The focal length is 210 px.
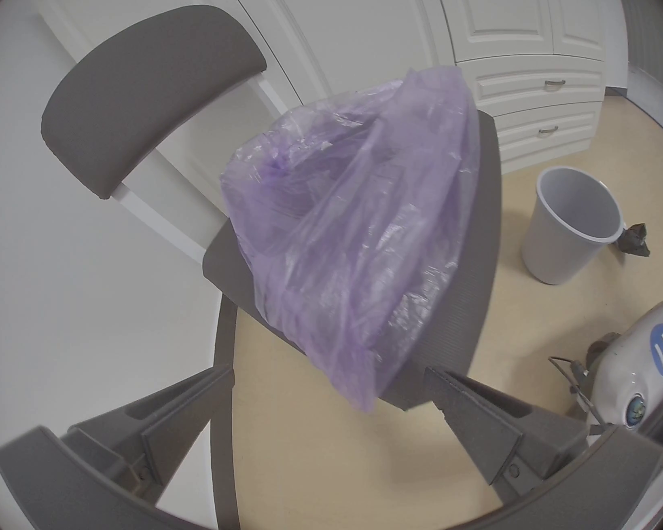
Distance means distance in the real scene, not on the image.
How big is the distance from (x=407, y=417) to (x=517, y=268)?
0.50m

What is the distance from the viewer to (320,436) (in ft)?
1.54

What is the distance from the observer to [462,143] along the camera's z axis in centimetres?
15.5

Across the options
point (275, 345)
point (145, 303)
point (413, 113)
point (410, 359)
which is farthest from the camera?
point (275, 345)

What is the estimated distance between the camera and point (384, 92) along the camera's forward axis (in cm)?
23.2

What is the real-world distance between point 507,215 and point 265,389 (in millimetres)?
983

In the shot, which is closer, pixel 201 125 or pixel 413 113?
pixel 413 113

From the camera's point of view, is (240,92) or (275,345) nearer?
(240,92)

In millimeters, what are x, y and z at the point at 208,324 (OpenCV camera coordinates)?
(-451, 217, 682)

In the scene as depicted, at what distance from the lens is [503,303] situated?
1.491 feet

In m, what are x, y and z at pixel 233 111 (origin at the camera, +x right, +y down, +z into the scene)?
(-0.228, -0.360, 0.396)

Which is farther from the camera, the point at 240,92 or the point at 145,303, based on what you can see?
the point at 145,303

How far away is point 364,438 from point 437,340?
0.50 metres

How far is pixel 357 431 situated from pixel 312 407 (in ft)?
0.48

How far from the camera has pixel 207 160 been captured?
0.49 m

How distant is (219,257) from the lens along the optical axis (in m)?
0.28

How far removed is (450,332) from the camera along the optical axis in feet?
0.37

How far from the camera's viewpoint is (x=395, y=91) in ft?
0.71

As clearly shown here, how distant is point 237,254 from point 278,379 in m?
0.51

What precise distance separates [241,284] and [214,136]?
45.6cm

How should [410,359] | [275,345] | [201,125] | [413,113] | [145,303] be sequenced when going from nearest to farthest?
[410,359]
[413,113]
[201,125]
[145,303]
[275,345]

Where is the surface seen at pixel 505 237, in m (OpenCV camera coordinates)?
(0.538, -0.086, 0.533)

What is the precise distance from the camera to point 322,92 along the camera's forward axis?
15.98 inches
